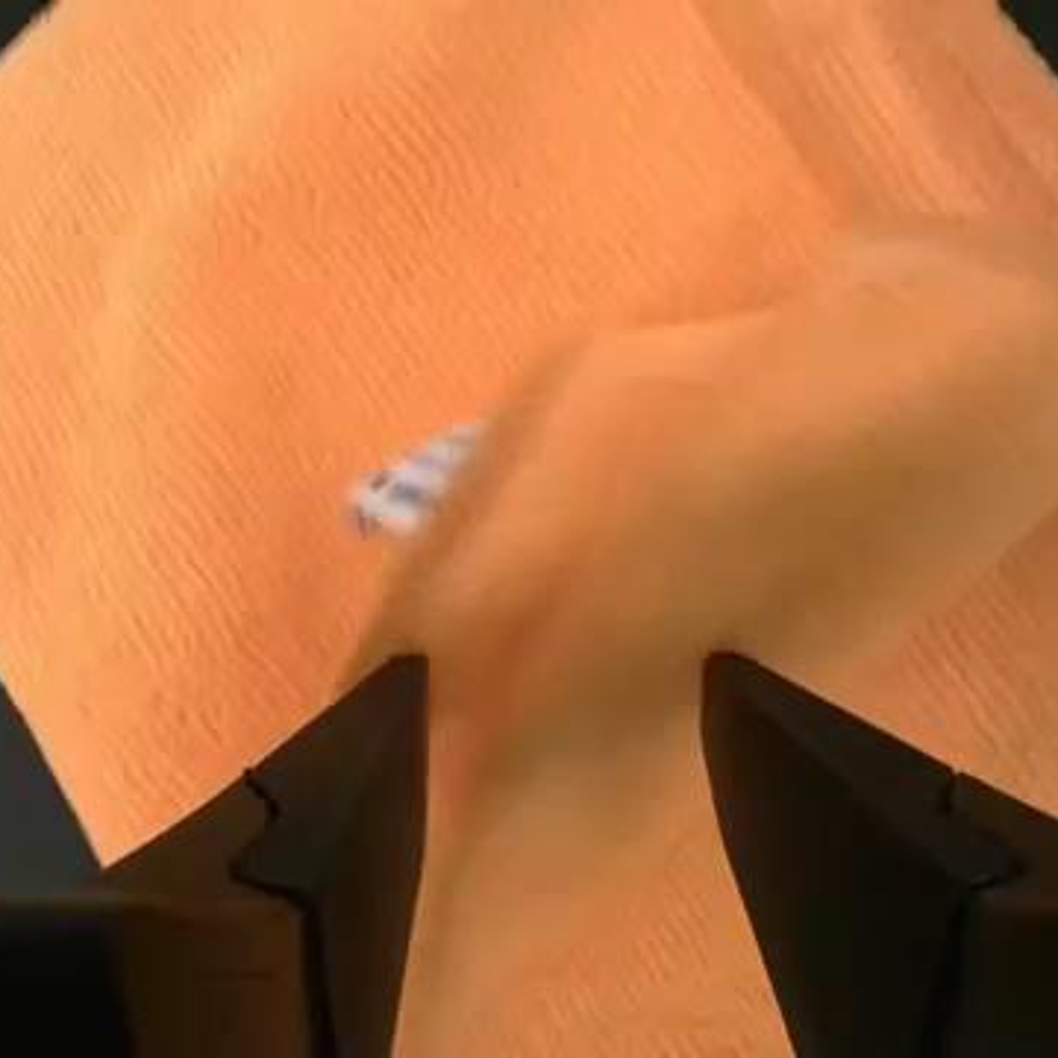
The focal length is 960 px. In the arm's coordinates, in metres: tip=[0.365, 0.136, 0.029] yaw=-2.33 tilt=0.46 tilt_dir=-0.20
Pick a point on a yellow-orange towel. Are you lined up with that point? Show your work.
Yellow-orange towel: at (712, 439)
Where the gripper would land: (592, 689)
Offset right in the image: about 0.016 m
Offset up in the image: about 0.032 m
Image right, in the arm's axes = (cos(yaw), sin(yaw)) = (cos(-2.33), sin(-2.33)) = (-0.688, -0.725)
Image up, in the arm's axes = (-sin(yaw), cos(yaw)) = (0.725, -0.688)
Move = offset right * image right + offset up * image up = 0.016 * (-0.688, -0.725) + 0.032 * (0.725, -0.688) = (0.012, -0.034) m
Goal = tip + move = (0.365, 0.136) + (0.012, -0.034) = (0.377, 0.102) m
Length of the move = sqrt(0.012^2 + (-0.034)^2) = 0.036 m
Lined up (within 0.02 m)? 0.036 >= 0.02, so no
